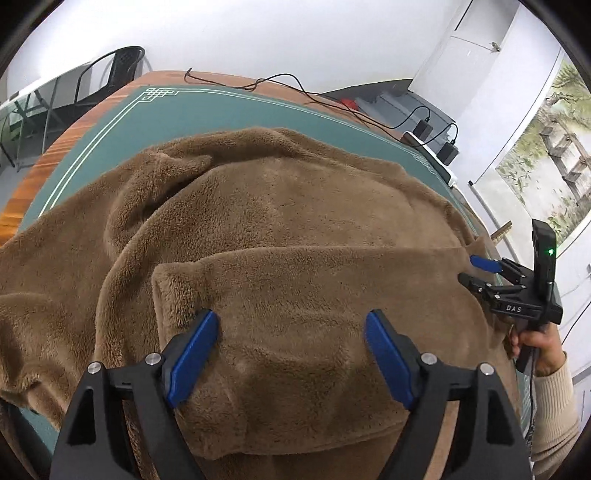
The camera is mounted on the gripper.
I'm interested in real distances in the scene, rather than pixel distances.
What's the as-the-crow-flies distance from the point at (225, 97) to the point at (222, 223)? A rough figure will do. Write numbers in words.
Thirty-three centimetres.

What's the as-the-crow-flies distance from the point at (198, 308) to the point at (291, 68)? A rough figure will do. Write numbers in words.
One hundred ninety-seven centimetres.

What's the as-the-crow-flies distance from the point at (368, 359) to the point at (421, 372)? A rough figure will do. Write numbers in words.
Seven centimetres.

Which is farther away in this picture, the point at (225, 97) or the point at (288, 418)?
The point at (225, 97).

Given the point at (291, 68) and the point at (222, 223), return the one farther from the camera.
The point at (291, 68).

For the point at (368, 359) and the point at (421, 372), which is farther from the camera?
The point at (368, 359).

